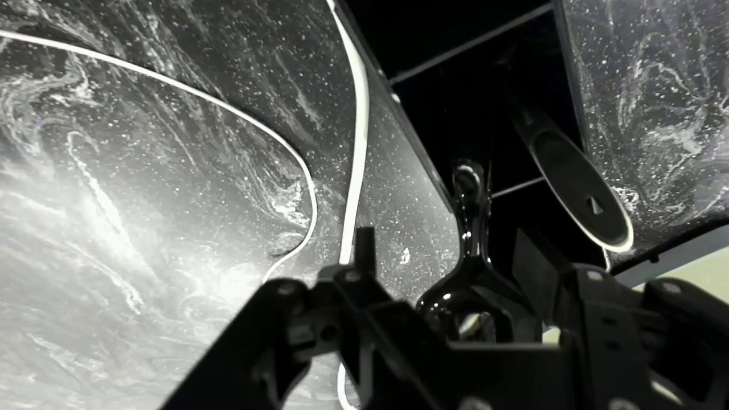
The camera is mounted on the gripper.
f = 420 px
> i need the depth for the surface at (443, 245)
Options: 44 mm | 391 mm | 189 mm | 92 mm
391 mm
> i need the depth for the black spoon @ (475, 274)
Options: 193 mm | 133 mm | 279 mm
193 mm
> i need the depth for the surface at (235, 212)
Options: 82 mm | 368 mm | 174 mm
368 mm
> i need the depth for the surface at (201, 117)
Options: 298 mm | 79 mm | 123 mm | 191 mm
298 mm
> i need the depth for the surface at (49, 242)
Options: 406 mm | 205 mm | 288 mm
406 mm
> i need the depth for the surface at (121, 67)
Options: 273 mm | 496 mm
273 mm
